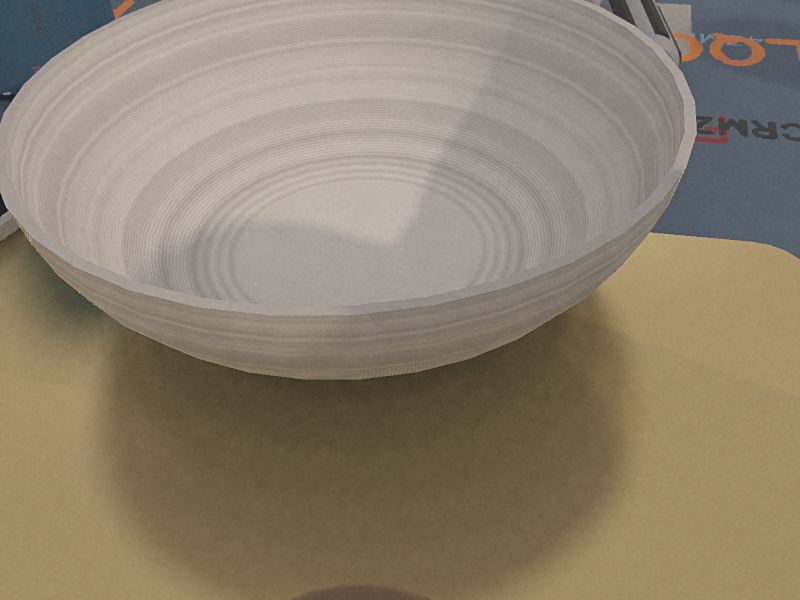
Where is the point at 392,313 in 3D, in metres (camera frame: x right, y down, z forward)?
(-0.002, 0.003, 0.197)

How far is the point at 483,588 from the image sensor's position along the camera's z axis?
213 millimetres

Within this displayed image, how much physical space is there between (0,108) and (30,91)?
0.428ft

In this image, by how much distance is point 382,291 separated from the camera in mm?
287

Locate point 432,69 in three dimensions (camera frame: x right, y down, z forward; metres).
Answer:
(0.012, -0.083, 0.345)

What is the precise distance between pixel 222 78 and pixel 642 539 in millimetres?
214

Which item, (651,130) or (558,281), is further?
(651,130)

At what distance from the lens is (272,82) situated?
13.56 inches

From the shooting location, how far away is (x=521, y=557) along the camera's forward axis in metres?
0.218

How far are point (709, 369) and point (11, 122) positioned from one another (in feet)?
0.668

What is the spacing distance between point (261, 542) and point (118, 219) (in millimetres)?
119

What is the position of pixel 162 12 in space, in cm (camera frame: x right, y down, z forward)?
(-8.0, -9.7, 32.1)

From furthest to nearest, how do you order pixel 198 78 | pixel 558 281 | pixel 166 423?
1. pixel 198 78
2. pixel 166 423
3. pixel 558 281

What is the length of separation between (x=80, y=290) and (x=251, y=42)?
0.150 m

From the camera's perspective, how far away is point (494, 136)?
332mm

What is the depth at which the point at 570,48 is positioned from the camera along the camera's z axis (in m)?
0.317

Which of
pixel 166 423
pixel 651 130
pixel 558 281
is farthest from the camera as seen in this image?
pixel 651 130

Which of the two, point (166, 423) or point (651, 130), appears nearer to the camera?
point (166, 423)

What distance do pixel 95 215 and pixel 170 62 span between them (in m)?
0.071

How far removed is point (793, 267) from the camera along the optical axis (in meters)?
0.295

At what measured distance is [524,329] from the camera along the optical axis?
224 mm

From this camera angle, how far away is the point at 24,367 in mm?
272
